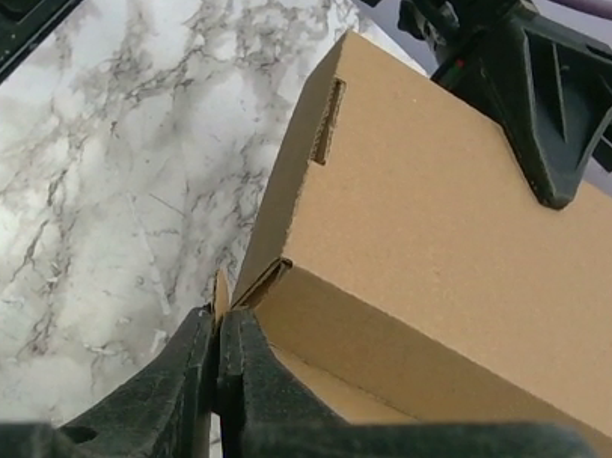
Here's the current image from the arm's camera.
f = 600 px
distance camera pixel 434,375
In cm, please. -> Roughly 16.4 centimeters.
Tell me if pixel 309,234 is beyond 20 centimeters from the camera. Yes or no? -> No.
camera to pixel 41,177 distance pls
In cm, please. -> Roughly 37.0 centimeters.
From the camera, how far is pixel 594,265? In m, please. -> Roughly 0.224 meters.
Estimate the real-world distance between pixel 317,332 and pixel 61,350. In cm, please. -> Roughly 23.4 centimeters.
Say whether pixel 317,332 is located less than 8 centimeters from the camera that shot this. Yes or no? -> No.
